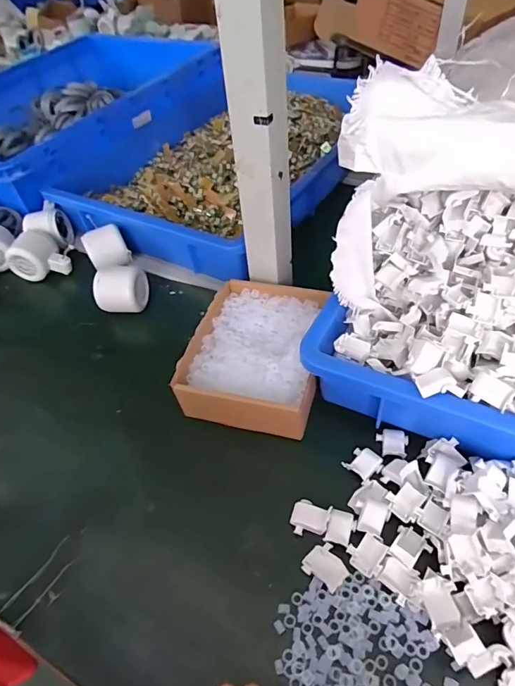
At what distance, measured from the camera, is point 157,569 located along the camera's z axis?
361 mm

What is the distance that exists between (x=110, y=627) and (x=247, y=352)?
0.271m

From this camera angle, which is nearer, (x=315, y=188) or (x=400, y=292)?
(x=400, y=292)

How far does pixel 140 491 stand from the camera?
408mm

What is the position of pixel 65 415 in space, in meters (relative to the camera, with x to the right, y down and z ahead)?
(-0.207, 0.080, 0.473)

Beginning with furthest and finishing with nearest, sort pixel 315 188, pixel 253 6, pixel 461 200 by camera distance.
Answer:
pixel 315 188, pixel 461 200, pixel 253 6

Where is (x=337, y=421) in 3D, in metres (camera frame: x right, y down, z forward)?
(0.082, 0.081, 0.438)

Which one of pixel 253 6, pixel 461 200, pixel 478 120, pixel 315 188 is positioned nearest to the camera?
pixel 478 120

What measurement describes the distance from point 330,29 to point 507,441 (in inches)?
45.34

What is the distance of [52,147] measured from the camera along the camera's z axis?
705 millimetres

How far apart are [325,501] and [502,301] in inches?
8.95

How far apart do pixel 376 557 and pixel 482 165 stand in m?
0.303

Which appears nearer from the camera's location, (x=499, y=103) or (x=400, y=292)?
(x=499, y=103)

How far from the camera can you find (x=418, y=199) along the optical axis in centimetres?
41.3

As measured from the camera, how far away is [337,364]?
0.386 m

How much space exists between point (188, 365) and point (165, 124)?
0.617m

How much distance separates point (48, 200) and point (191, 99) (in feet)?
1.181

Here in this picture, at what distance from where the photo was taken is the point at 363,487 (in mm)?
377

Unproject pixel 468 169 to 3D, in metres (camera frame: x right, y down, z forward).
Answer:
(0.152, -0.124, 0.313)

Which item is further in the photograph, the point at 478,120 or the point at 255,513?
the point at 255,513

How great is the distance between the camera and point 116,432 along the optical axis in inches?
18.00

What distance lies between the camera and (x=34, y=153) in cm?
68.3

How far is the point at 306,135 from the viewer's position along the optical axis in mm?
774
